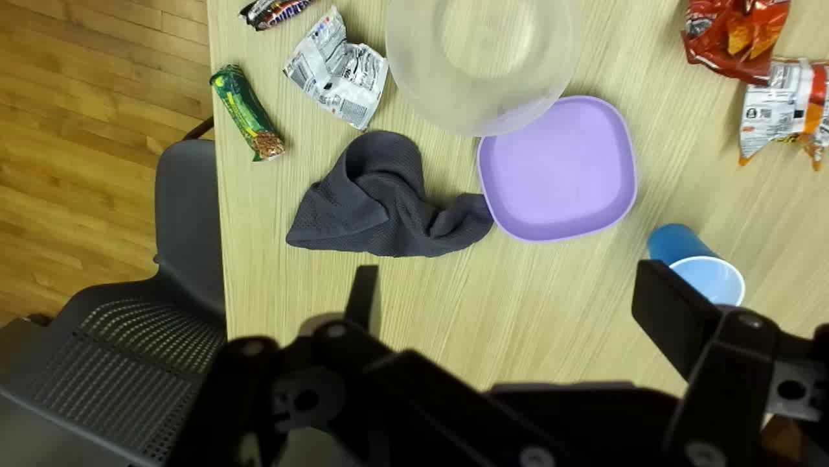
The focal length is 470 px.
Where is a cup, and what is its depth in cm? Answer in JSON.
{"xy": [706, 275], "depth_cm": 53.3}
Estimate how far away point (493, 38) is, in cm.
56.4
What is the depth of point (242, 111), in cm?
64.8
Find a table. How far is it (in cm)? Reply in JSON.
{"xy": [453, 312], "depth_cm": 76.2}
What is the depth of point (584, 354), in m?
0.745
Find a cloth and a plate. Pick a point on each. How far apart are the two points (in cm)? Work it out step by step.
Cloth: at (388, 200), depth ≈ 65.1 cm
Plate: at (557, 168), depth ≈ 61.7 cm
Offset across the image ≈ 22.5 cm
Depth offset = 65.1 − 61.7 = 3.4 cm
Distance = √(offset across the image² + depth offset²) = √(22.5² + 3.4²) = 22.8 cm
